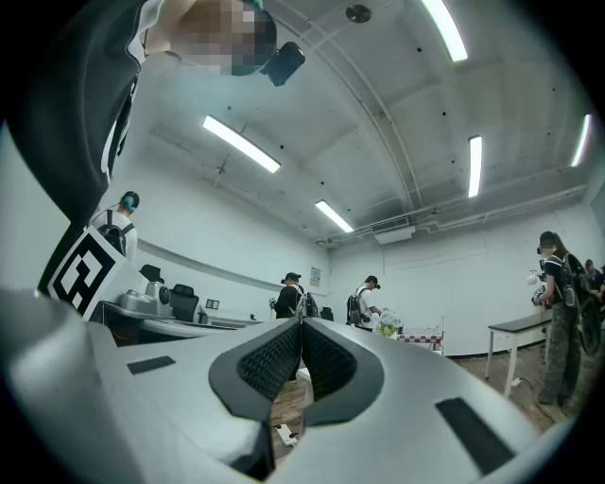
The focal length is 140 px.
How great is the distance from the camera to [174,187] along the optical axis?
6.617 ft

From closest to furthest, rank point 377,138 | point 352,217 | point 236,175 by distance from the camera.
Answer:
point 377,138 < point 236,175 < point 352,217

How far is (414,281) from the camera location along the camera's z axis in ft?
9.272

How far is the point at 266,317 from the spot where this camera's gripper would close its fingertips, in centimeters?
326.7

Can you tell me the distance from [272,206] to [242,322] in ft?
7.485

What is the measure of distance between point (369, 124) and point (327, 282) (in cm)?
416.6

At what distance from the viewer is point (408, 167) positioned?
2.140 meters

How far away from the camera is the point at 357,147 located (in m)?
2.024

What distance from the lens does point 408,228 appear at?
275.7 cm

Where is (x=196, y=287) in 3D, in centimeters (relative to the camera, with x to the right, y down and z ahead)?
(-183.2, 75.0, 207.1)

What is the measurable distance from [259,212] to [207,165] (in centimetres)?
150.8

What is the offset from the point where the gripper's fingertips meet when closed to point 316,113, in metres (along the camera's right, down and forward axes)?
(0.205, -1.947, 1.531)

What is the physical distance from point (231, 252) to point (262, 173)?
167.6cm

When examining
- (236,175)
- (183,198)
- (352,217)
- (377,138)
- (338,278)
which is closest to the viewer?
(377,138)

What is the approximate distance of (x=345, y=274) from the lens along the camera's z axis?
13.980ft

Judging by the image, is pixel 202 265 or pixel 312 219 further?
pixel 312 219

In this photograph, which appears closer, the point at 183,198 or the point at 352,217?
the point at 183,198

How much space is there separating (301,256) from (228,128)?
3240 mm

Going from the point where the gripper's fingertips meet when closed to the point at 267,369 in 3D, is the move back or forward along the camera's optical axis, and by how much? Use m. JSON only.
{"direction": "back", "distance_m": 0.019}

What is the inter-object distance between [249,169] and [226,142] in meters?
0.661

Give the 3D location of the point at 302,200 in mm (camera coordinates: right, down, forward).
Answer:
(-11, -1008, 3219)

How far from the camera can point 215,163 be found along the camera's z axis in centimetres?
226.7

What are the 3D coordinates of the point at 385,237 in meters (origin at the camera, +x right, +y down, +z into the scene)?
(2.075, -0.166, 3.285)

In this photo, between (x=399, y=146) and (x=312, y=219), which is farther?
(x=312, y=219)

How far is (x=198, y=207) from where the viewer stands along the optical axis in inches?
91.54

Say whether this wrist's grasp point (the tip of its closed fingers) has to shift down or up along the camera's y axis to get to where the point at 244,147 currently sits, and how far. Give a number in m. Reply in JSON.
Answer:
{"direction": "up", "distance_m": 1.363}

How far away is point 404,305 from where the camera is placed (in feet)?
9.214
